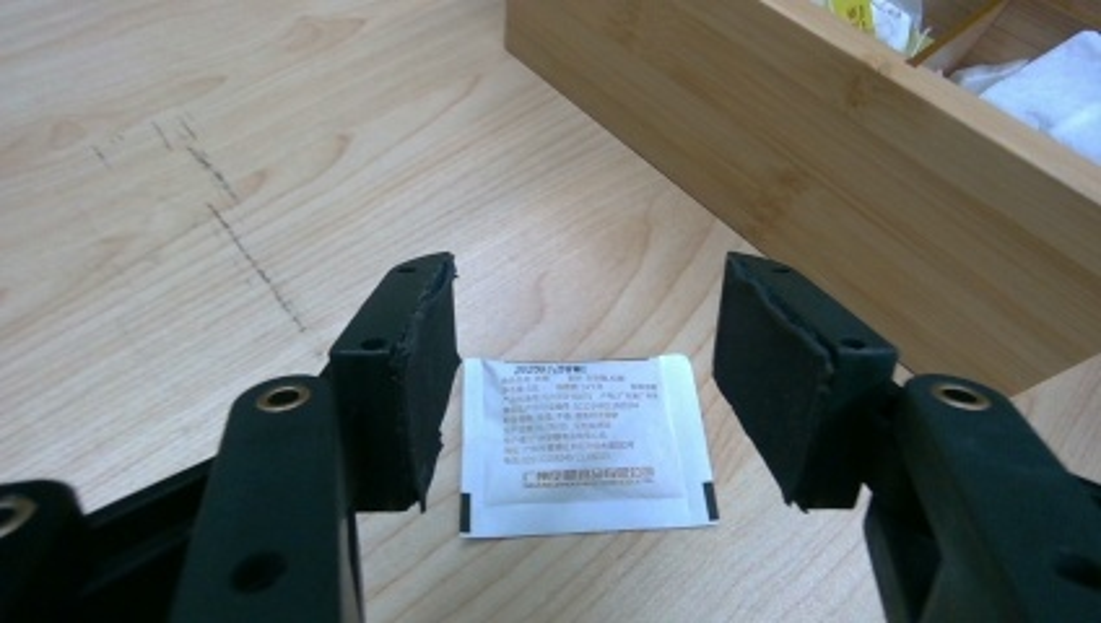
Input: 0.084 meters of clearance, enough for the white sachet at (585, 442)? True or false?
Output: True.
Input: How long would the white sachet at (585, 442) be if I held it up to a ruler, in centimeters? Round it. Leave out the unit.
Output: 7
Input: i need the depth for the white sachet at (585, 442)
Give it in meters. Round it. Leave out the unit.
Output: 0.15
